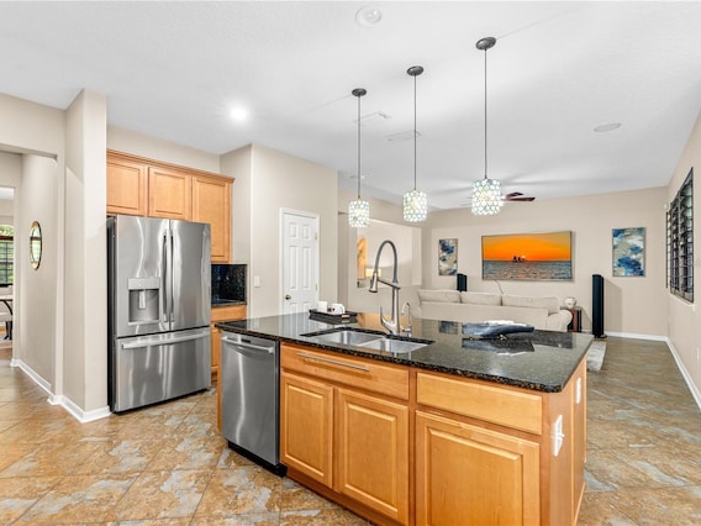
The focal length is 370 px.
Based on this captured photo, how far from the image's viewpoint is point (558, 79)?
2.99m

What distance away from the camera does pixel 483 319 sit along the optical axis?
216 inches

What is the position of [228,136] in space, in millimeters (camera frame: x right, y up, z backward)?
(-1371, 1420, -4122)

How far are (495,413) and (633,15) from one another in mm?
2416

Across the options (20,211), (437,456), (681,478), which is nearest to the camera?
(437,456)

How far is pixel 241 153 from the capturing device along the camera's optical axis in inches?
178

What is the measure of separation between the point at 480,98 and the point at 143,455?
3.84m

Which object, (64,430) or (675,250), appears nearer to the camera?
(64,430)

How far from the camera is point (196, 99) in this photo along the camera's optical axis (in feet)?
10.6

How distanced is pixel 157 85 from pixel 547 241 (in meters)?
7.61

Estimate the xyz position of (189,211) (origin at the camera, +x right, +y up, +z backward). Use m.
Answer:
(-1.87, 0.59, -4.23)

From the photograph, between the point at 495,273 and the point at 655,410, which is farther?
the point at 495,273

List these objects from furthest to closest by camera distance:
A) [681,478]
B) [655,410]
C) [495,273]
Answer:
1. [495,273]
2. [655,410]
3. [681,478]

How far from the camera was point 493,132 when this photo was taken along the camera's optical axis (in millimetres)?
4130

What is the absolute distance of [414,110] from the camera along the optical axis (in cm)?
356

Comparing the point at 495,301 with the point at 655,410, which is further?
the point at 495,301

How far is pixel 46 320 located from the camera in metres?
3.73

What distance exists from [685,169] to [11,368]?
8.57 m

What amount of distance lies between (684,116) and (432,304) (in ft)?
11.6

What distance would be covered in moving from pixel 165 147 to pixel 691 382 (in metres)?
6.27

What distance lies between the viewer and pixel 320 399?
6.58 feet

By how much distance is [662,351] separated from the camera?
5985 millimetres

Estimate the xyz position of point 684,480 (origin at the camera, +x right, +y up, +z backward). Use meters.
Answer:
(2.02, -1.32, -2.36)
